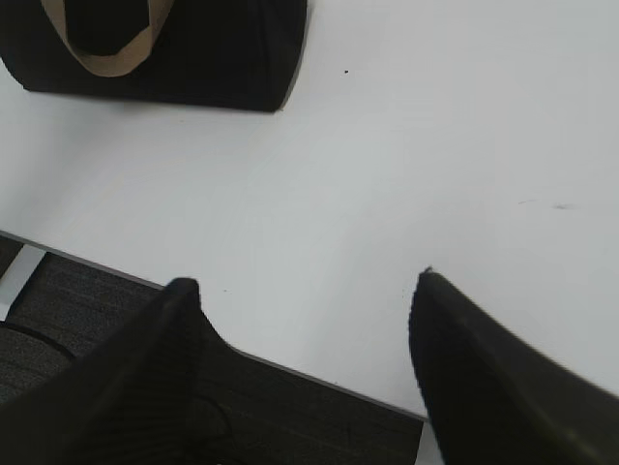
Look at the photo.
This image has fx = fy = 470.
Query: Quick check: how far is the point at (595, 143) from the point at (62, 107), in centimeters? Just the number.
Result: 45
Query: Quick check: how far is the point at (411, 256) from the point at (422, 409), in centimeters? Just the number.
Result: 10
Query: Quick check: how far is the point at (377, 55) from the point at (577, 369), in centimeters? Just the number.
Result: 30
